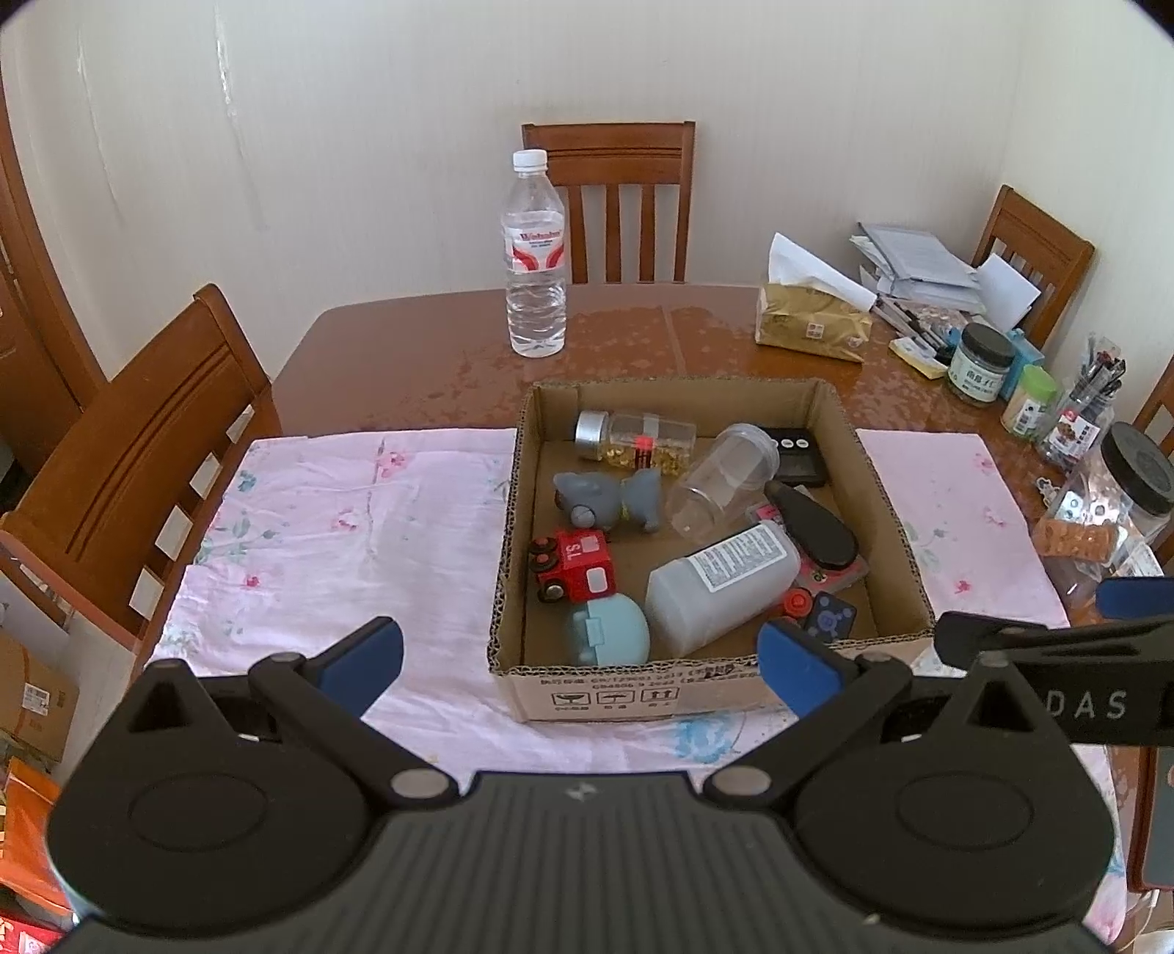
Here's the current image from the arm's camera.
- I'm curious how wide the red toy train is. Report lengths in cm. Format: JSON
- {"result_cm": 4.6}
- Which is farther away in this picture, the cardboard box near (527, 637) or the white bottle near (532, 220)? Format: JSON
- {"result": "white bottle"}
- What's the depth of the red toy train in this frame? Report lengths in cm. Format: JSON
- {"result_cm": 32.2}
